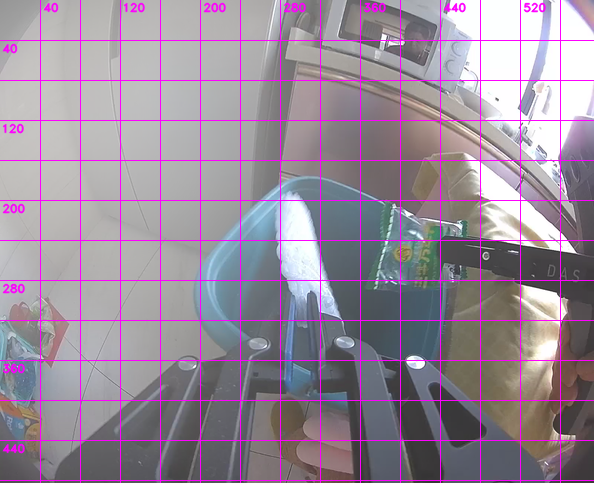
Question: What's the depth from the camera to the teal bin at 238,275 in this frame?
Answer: About 20.5 cm

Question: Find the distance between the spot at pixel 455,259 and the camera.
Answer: About 12.7 cm

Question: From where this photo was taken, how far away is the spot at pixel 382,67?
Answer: About 37.3 cm

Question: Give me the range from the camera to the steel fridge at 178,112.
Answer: About 45.7 cm

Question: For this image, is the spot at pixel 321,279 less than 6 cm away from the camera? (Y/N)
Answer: N

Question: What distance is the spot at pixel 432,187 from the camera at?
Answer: About 40.7 cm

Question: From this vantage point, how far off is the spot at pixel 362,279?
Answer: About 29.4 cm

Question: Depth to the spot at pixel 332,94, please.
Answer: About 45.5 cm

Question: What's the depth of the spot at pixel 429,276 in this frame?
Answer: About 15.1 cm

